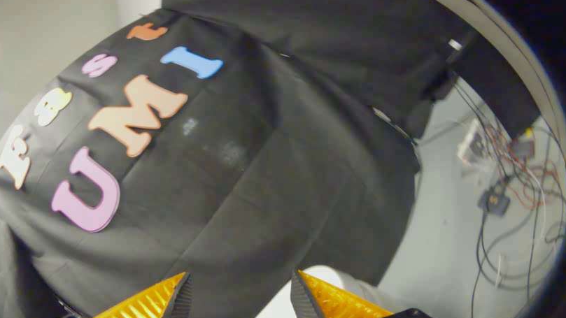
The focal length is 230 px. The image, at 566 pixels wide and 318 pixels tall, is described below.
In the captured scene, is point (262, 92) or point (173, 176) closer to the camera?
point (173, 176)

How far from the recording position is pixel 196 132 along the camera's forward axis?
74.7 cm

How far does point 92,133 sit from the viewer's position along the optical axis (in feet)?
2.09

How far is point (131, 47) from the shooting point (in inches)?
32.85

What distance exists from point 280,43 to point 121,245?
47.35 inches

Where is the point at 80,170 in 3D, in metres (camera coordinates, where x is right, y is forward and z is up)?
(-0.721, 0.590, -0.021)

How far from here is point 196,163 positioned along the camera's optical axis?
710mm

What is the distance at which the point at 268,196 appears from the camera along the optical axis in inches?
28.07

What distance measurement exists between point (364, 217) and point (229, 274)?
0.49 meters

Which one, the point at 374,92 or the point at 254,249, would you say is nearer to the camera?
the point at 254,249

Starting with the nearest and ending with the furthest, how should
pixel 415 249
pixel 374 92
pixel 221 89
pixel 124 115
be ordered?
pixel 415 249 → pixel 124 115 → pixel 221 89 → pixel 374 92

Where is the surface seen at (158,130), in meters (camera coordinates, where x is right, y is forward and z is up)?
(-0.428, 0.714, 0.128)

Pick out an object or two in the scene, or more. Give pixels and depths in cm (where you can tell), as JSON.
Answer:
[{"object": "pale floor", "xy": [441, 254]}, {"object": "white wall", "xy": [36, 45]}, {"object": "black cloth wall", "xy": [238, 191], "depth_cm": 70.0}]

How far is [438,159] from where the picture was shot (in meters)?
0.79

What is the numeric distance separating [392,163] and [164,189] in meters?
0.84

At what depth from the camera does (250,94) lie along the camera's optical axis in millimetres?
856

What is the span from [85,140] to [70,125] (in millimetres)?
142

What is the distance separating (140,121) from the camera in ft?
2.30
